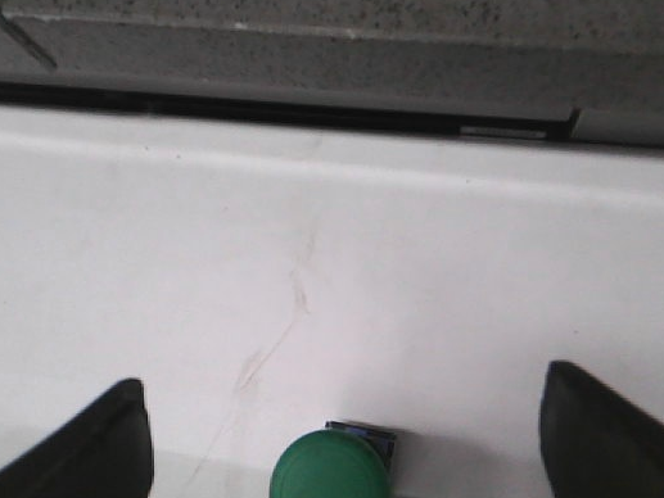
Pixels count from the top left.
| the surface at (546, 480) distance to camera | 25.6 cm. |
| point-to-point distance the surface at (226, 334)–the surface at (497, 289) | 12.5 cm. |
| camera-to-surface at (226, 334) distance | 29.4 cm. |
